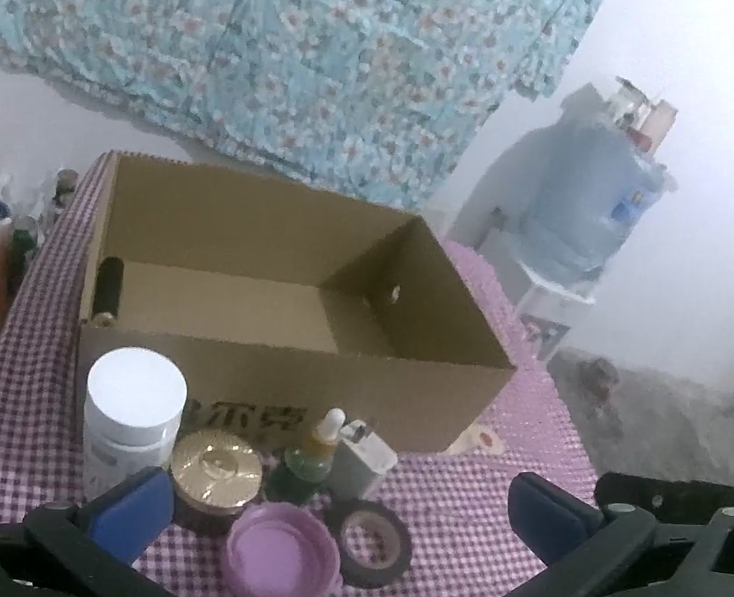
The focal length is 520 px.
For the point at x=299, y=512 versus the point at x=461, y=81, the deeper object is the point at x=461, y=81.
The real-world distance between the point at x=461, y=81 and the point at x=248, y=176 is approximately 796 millimeters.
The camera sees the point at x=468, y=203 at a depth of 1291 millimeters.
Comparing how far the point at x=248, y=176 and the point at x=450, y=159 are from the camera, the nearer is the point at x=248, y=176.
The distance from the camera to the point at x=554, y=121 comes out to 1183 millimeters.
